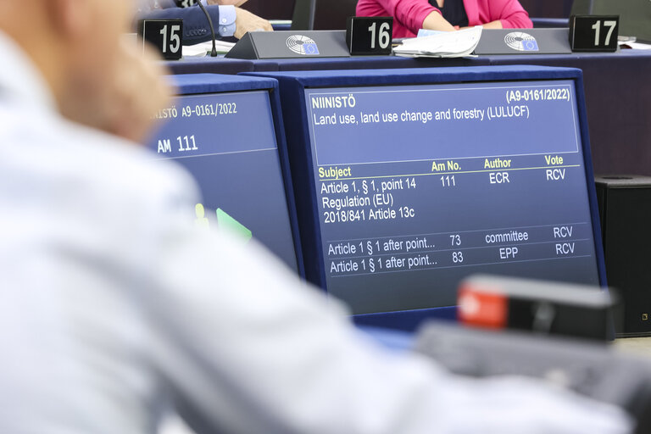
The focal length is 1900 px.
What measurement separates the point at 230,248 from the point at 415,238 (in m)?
4.09

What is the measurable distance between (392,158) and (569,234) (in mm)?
620

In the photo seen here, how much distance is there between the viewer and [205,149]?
4809mm

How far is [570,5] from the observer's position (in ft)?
61.1

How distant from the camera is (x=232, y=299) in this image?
102cm

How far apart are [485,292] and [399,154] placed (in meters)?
3.80

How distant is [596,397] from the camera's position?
1371 mm

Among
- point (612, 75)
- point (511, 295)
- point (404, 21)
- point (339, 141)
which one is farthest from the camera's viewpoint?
point (404, 21)

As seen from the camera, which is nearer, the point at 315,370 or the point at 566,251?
the point at 315,370

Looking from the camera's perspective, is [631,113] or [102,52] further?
[631,113]

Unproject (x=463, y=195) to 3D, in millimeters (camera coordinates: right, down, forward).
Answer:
(380, -60, 5242)

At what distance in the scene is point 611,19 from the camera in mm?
6957

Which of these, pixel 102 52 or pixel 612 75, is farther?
pixel 612 75

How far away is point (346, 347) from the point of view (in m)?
1.07

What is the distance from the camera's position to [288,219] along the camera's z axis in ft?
16.3

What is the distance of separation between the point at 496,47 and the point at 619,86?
1.50ft

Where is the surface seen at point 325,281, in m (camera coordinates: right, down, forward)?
(0.00, 0.17, 4.97)

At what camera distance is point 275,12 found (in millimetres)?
18812

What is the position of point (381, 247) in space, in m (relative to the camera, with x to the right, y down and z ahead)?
(0.15, 0.08, 5.11)

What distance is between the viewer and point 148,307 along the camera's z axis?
1012 mm

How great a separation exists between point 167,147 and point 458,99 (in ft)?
3.23

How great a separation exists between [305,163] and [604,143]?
205cm

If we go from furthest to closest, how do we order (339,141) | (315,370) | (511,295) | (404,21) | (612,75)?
1. (404,21)
2. (612,75)
3. (339,141)
4. (511,295)
5. (315,370)
